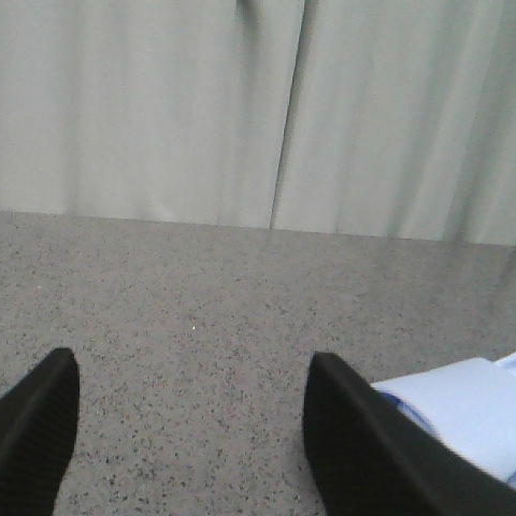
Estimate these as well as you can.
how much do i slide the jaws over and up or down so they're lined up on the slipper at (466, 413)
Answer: It needs 14.3 cm right and 11.3 cm down.
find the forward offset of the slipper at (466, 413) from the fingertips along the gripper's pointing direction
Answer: Roughly 13.1 cm.
